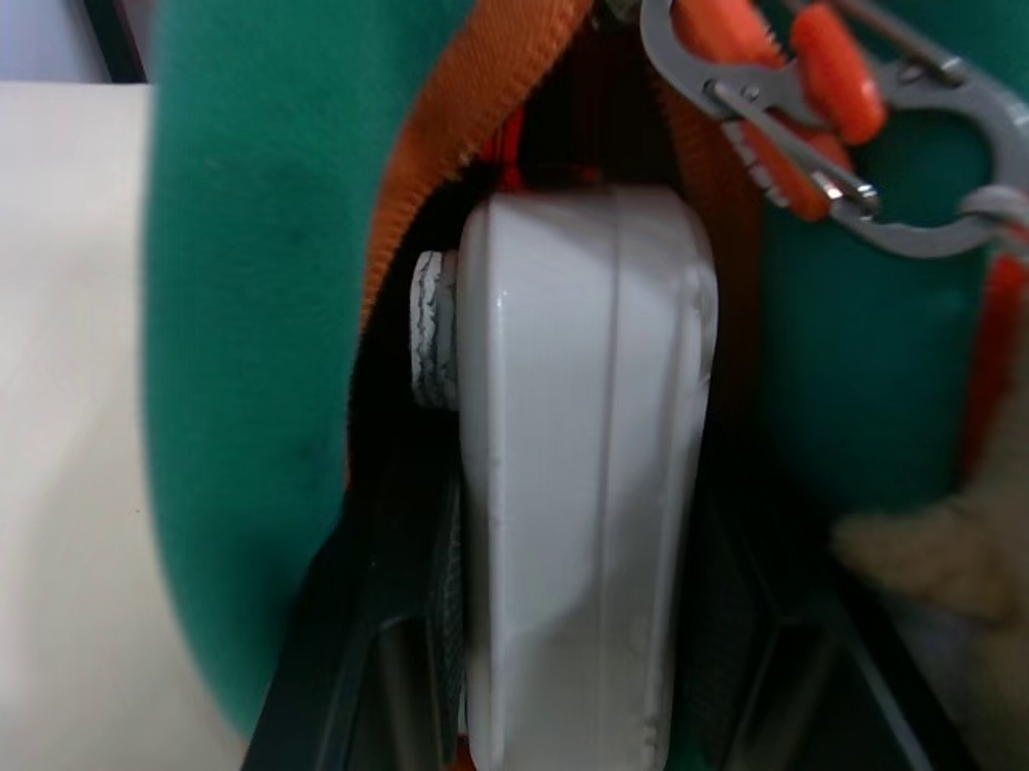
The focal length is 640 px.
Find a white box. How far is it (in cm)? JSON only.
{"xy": [587, 484], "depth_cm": 6.7}
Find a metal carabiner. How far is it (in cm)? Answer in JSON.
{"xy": [772, 130], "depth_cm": 6.1}
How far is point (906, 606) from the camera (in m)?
0.062
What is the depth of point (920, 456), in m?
0.060
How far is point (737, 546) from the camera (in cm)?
6.4
